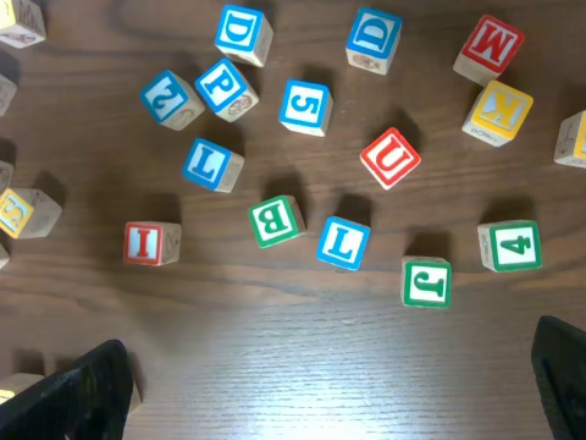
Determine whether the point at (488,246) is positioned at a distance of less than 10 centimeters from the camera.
no
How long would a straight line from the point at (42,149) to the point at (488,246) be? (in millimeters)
around 369 millimeters
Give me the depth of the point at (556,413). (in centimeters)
around 8.3 centimeters
